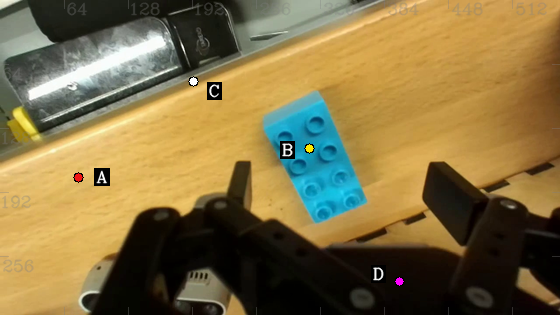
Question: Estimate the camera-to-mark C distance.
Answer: 193 millimetres

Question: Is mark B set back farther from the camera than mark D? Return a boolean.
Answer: true

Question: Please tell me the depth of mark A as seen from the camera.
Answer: 197 millimetres

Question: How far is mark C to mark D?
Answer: 159 millimetres

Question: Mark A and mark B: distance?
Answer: 142 millimetres

